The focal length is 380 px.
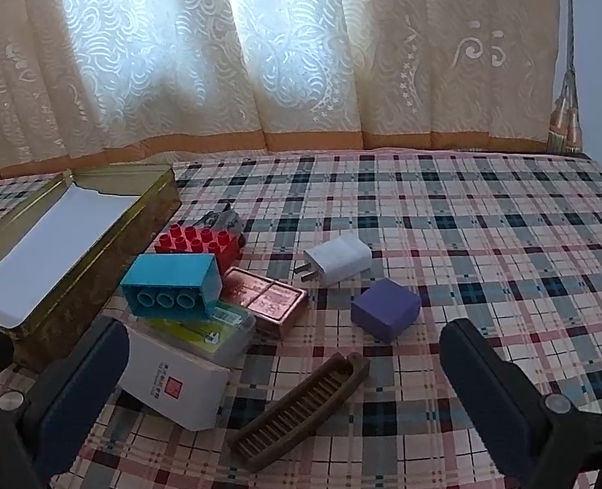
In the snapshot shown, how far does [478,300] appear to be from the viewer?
0.281 meters

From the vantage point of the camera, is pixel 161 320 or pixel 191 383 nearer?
pixel 191 383

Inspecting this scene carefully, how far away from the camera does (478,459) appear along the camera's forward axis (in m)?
0.176

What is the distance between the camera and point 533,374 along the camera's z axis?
0.708 ft

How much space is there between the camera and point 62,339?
0.254 meters

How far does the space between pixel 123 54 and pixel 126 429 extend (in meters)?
0.521

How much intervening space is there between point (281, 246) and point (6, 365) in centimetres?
27.0

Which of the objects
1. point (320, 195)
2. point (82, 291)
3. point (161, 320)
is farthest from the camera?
point (320, 195)

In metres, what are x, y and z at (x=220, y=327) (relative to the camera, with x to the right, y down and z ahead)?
(-0.054, 0.057, 0.250)

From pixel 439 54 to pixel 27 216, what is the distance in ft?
1.940

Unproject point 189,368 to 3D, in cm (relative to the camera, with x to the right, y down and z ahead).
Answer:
(-6.3, 7.2, 20.3)

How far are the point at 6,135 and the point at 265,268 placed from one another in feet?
2.043

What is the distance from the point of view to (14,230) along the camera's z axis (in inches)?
14.84

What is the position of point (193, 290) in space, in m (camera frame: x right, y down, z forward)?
(-0.073, 0.032, 0.250)

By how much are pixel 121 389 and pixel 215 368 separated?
88 millimetres

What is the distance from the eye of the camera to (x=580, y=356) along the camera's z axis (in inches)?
8.52

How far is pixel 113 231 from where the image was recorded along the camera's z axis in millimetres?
320

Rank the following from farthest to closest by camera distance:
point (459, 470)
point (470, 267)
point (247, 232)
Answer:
point (247, 232)
point (470, 267)
point (459, 470)

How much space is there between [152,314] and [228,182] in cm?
27.1

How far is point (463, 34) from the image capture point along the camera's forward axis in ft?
1.351

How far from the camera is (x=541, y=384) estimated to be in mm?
207

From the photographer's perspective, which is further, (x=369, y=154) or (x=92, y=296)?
(x=369, y=154)

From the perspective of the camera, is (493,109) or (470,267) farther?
(493,109)
